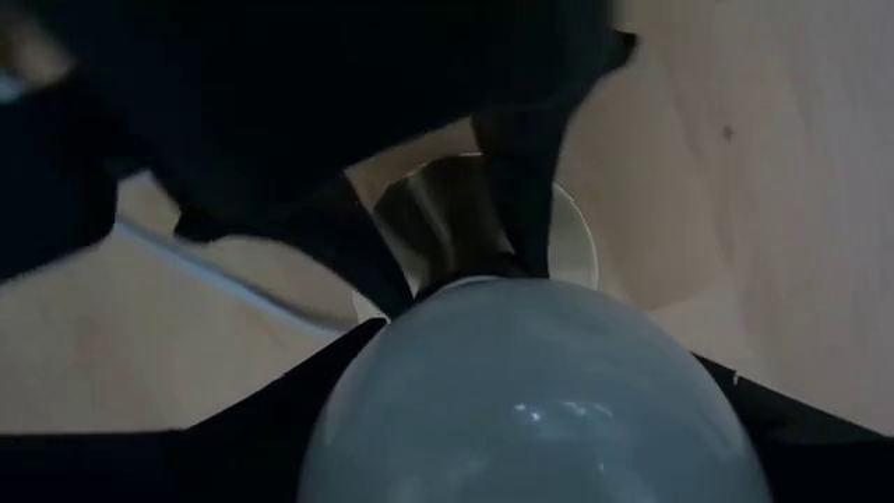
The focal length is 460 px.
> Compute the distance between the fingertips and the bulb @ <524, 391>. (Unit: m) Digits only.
0.052
